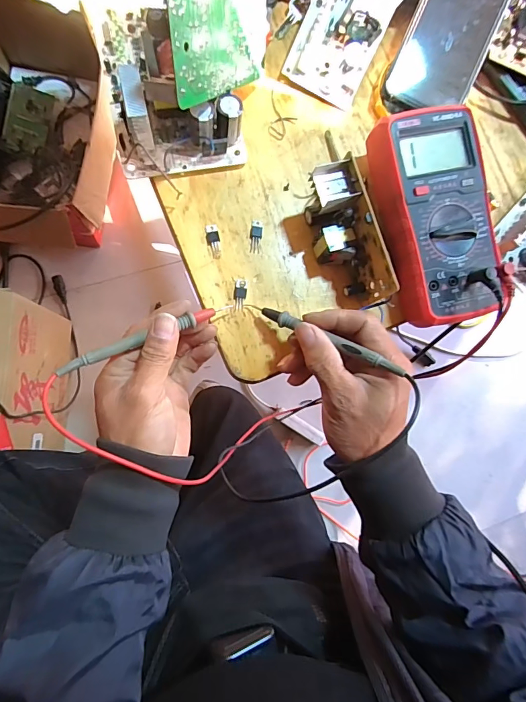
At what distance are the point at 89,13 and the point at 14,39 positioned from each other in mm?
707

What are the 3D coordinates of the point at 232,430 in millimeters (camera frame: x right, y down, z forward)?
(-49, 127, 651)

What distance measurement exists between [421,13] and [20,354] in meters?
0.652

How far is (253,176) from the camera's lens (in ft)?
1.230

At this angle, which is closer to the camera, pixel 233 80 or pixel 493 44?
pixel 233 80

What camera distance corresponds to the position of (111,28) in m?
0.365

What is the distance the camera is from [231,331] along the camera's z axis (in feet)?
1.179

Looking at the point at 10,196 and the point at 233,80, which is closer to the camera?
the point at 233,80

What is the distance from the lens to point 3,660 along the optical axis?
9.54 inches

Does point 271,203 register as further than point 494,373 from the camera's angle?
No

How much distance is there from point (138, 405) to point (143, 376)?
21mm

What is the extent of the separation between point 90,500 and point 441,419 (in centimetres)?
86.6

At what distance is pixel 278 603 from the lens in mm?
401

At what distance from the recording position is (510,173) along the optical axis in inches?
16.17

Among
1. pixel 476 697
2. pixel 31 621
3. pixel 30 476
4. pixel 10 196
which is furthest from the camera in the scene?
pixel 10 196

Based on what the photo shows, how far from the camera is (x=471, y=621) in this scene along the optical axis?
0.296 m

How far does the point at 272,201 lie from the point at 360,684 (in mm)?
382

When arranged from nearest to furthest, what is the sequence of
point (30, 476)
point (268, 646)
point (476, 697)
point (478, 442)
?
point (476, 697) → point (268, 646) → point (30, 476) → point (478, 442)

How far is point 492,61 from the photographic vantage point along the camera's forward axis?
40.0cm

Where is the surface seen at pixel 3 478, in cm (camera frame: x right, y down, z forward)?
(-30.9, 15.1, 48.5)

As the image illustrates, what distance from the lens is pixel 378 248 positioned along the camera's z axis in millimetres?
324

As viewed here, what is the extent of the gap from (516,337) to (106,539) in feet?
3.309

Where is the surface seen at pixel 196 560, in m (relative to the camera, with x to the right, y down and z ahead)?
(-0.082, 0.259, 0.503)
